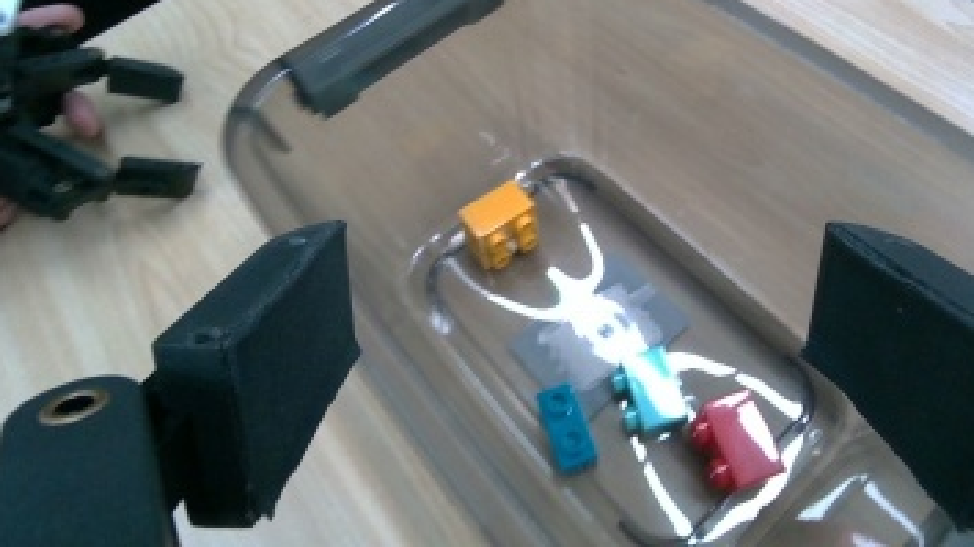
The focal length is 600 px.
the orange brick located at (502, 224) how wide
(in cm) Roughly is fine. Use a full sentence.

Edge to edge, the orange brick located at (502, 224) spans 3cm.

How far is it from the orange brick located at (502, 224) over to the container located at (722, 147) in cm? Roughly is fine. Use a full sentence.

A string stretched from the orange brick located at (502, 224) to the container would measure 10cm.

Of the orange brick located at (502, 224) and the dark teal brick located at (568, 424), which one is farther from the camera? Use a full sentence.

Looking at the dark teal brick located at (568, 424) and the orange brick located at (502, 224), the one further back is the orange brick.

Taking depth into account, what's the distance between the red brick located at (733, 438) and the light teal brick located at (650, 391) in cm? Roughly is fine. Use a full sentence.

Measured in 3D, the distance from the red brick located at (733, 438) to the light teal brick located at (650, 391) is 4cm.

